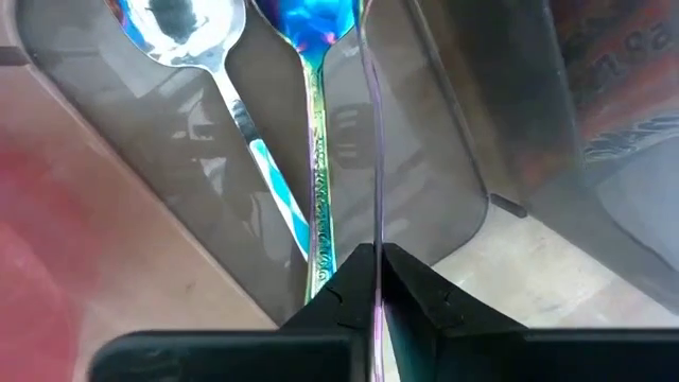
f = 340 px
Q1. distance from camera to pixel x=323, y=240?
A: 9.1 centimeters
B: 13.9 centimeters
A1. B

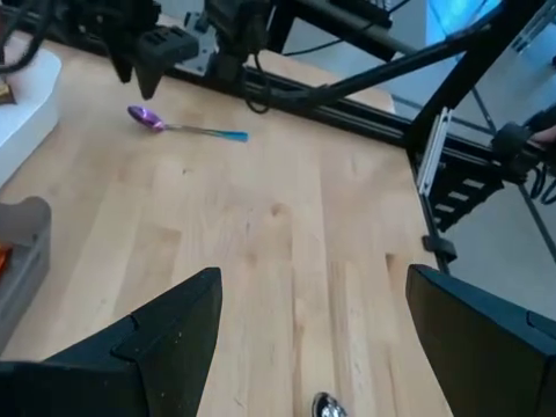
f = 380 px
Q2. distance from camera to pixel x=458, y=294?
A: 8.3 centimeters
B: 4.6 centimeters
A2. A

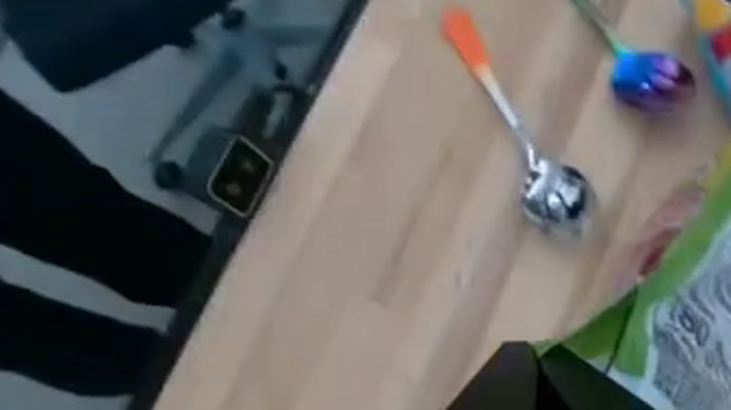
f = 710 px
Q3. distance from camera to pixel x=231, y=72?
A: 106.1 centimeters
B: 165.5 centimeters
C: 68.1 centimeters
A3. B

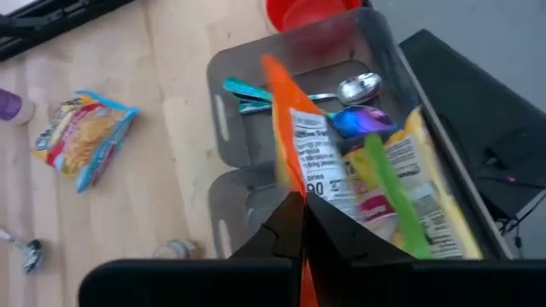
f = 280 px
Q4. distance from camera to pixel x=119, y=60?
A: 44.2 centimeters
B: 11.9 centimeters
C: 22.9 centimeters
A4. A

